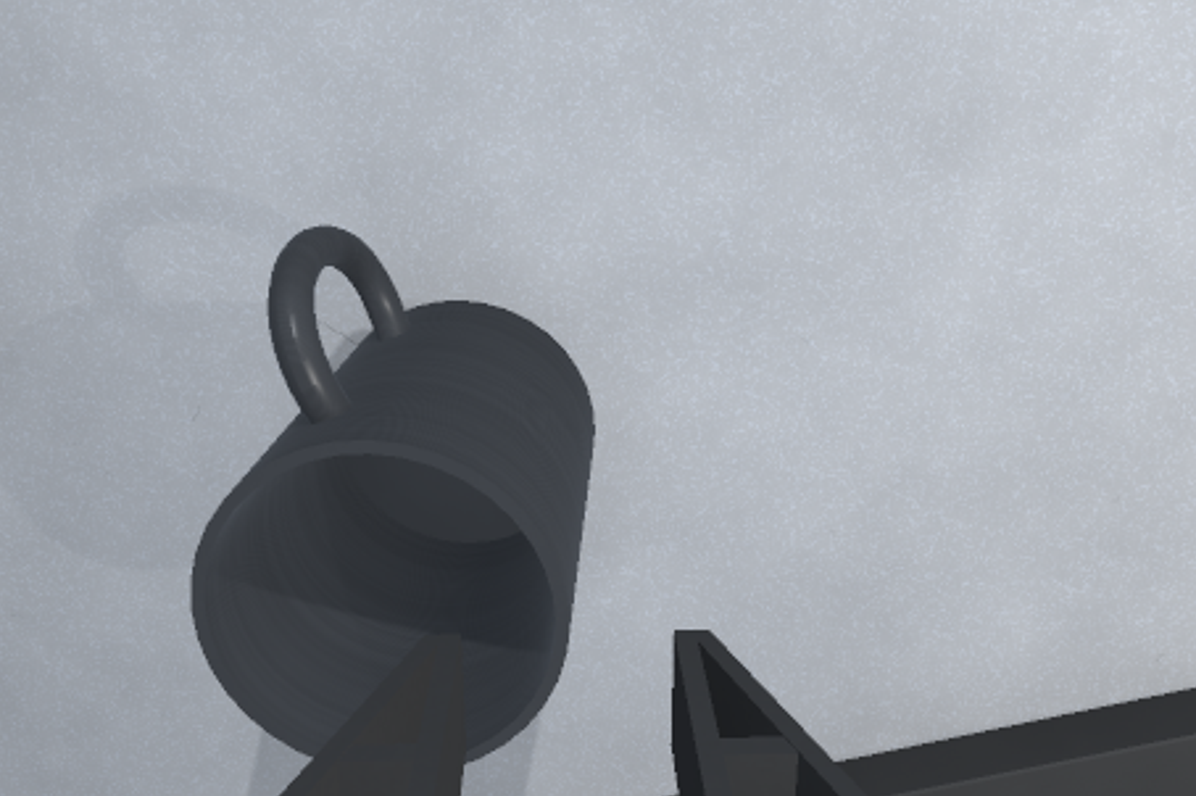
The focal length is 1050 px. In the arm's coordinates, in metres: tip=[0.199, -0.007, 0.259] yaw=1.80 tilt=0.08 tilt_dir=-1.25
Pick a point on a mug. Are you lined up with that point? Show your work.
Mug: pixel (399, 525)
Spot straight below the gripper: (621, 250)
Gap right in the image ≈ -0.069 m
Gap up in the image ≈ -0.086 m
Image right, in the arm's axes = (cos(yaw), sin(yaw)) = (cos(1.80), sin(1.80)) = (-0.227, 0.974)
Image up, in the arm's axes = (-sin(yaw), cos(yaw)) = (-0.974, -0.227)
Move = gap right * image right + gap up * image up = -0.069 * (-0.227, 0.974) + (-0.086) * (-0.974, -0.227) = (0.099, -0.048) m
New position = tip + move = (0.199, -0.007) + (0.099, -0.048) = (0.298, -0.055) m
Length of the move = sqrt(0.099^2 + (-0.048)^2) = 0.110 m
Lined up (within 0.02 m)? 0.110 >= 0.02, so no
